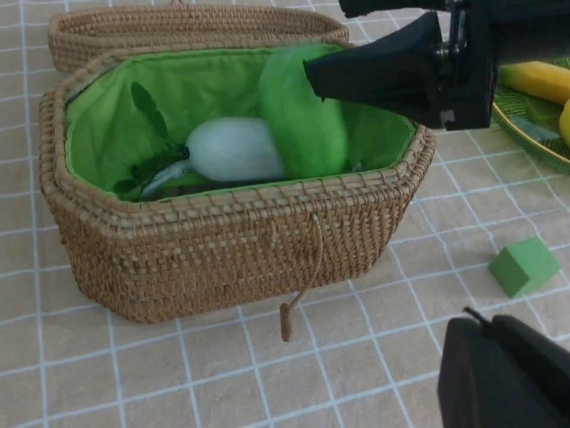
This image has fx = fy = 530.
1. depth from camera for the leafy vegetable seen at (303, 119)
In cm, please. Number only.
38.4
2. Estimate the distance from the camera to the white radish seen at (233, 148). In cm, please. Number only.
42.3
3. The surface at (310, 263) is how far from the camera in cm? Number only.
38.8
